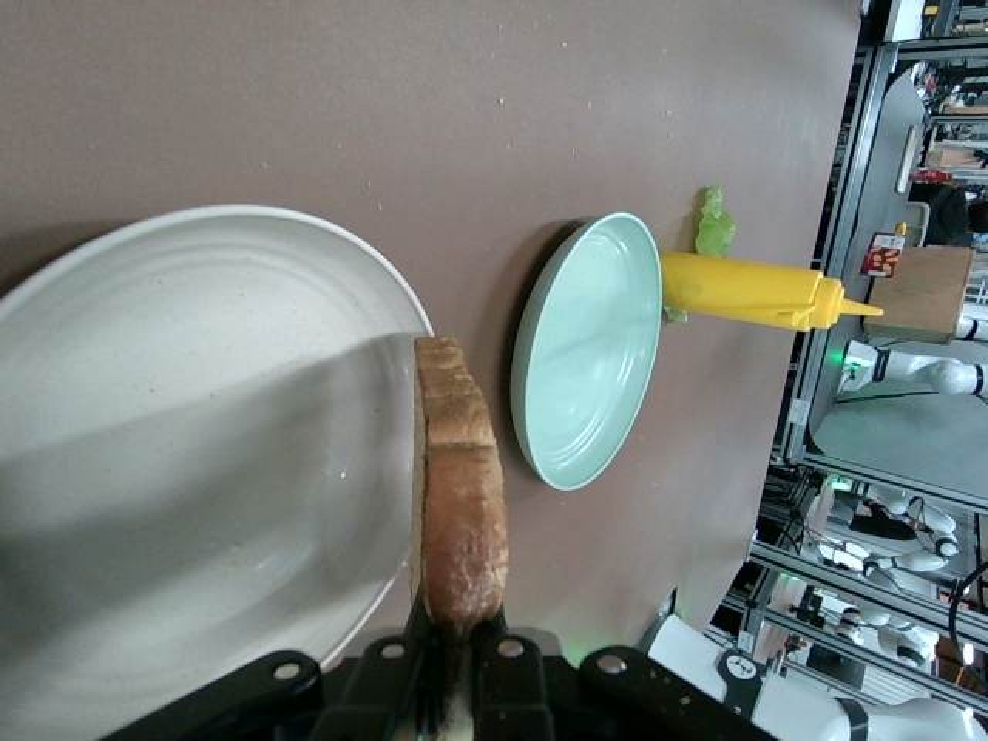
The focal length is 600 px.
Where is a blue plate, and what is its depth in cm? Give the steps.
Position in the image: (592, 320)
Opposite edges: (555, 486), (615, 214)
Size in pixels = √((615 − 555)² + (486 − 214)²) = 279 px
Real size ≈ 19.7 cm
Depth = focal length × real size / size in pixels = 600 × 19.7 / 279 = 42.4 cm
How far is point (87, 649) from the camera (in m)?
0.192
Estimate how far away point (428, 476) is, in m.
0.134
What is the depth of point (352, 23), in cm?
23.5
